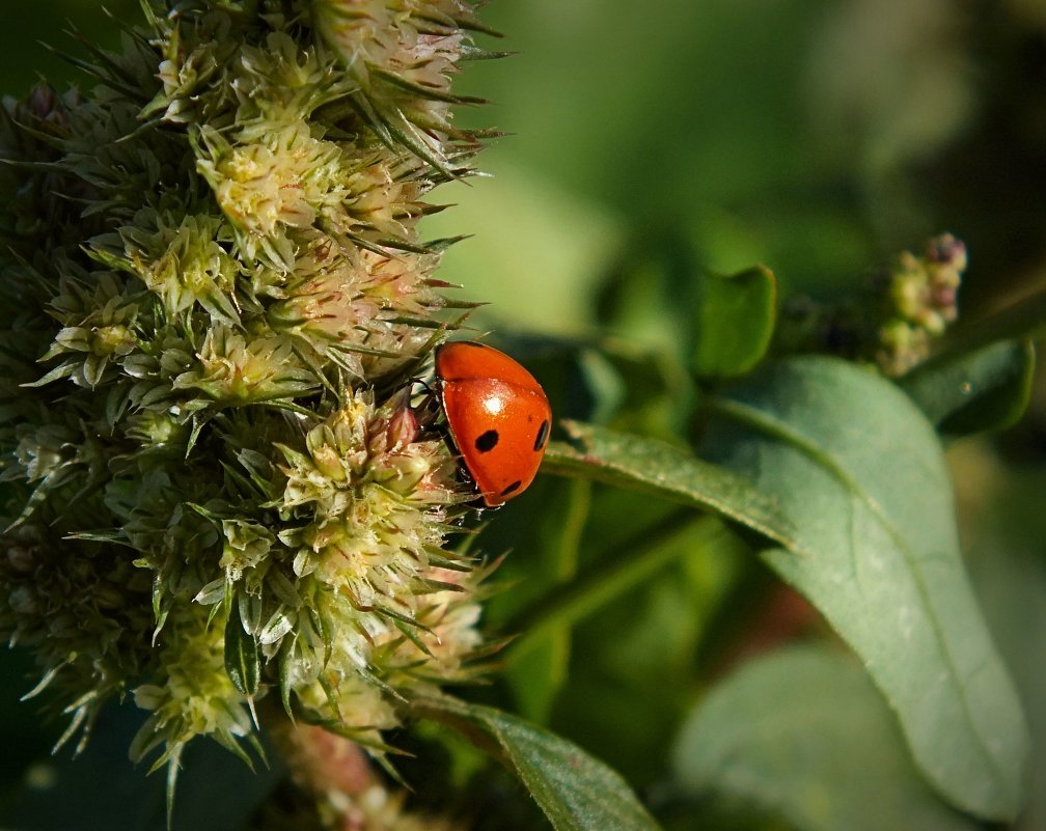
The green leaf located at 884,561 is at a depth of 6.6 cm.
